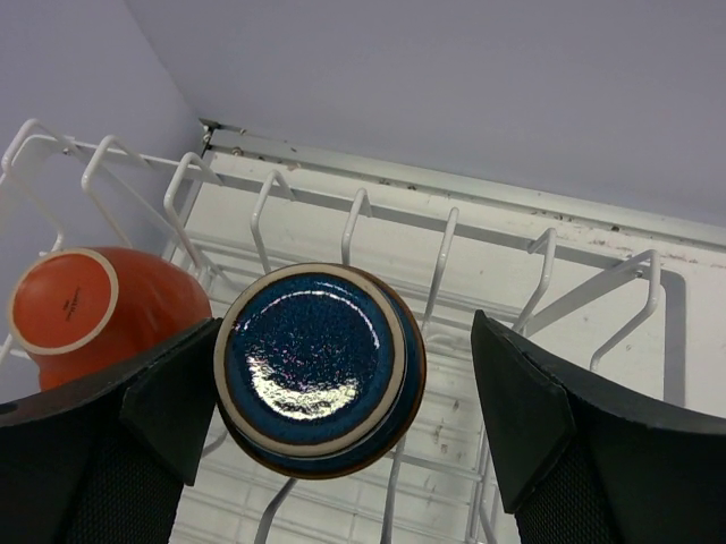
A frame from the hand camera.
Trading the positions of the dark blue mug at (321, 356) and the orange mug at (89, 308), which of them, the dark blue mug at (321, 356) or the orange mug at (89, 308), moves to the right?

The orange mug

A lid slides in horizontally and hides the orange mug at (89, 308) only after hiding the dark blue mug at (321, 356). From which side of the image does it enter: left or right?

Right

Mirror this picture across its horizontal midline: is the rack at (225, 265) now right or left of centre?

Left

